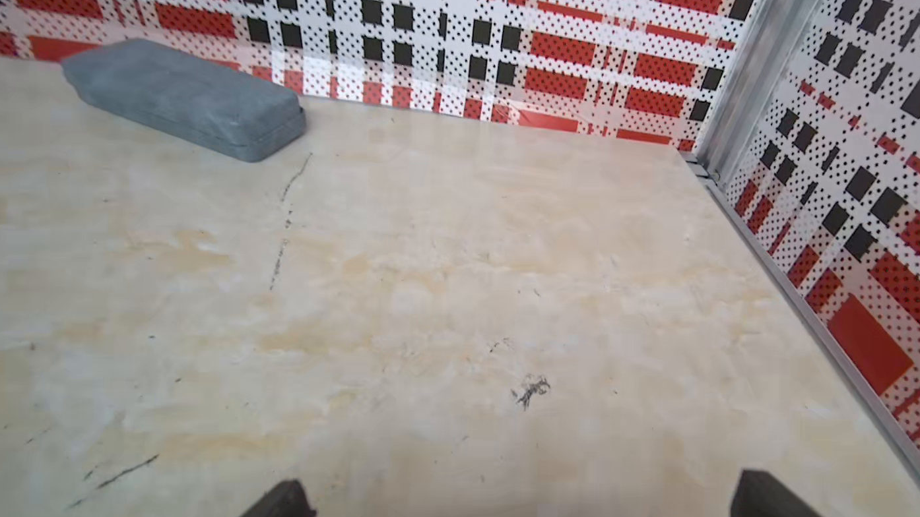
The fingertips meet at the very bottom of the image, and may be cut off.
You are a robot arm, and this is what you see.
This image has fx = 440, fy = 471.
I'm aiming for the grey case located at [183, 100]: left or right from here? Left
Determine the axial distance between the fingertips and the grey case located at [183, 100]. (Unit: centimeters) About 27.1 cm
